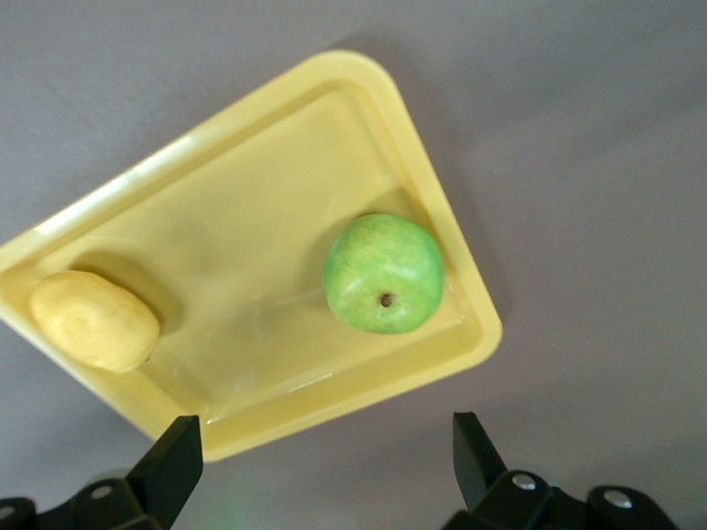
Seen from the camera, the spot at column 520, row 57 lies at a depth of 26.1 cm.
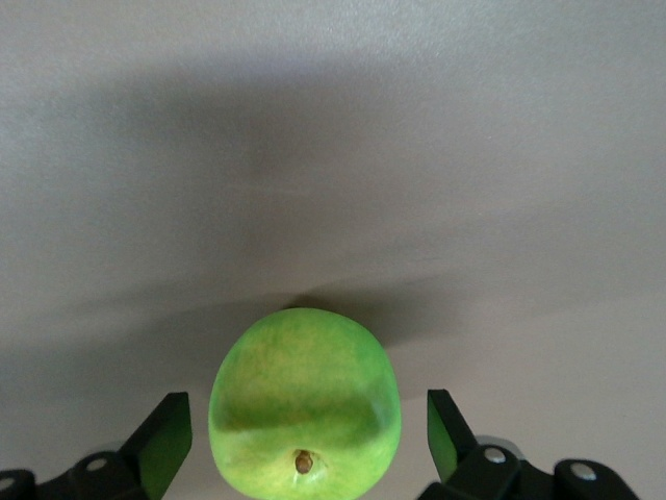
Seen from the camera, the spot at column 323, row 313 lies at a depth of 18.2 cm.
